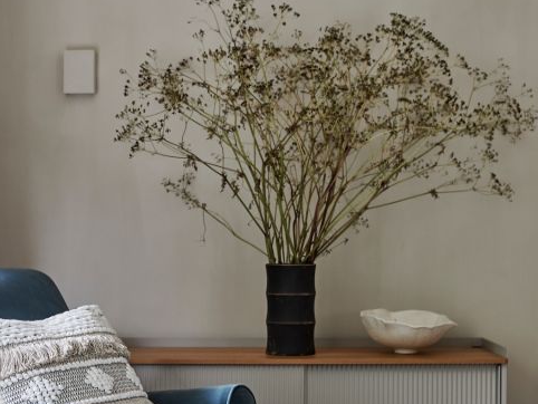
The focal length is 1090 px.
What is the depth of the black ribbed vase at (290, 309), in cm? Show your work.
Endpoints: (290, 263), (290, 356)
Real size ≈ 31.4 cm
Apparent size = 356 - 263 = 93 px
Distance = focal length · real size / apparent size = 1090 · 31.4 / 93 = 368.0 cm
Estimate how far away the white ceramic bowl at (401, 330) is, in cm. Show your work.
Endpoints: (361, 323), (455, 326)
Real size ≈ 32.0 cm
Apparent size = √((455 - 361)² + (326 - 323)²) = 94 px
Distance = focal length · real size / apparent size = 1090 · 32.0 / 94 = 371.1 cm
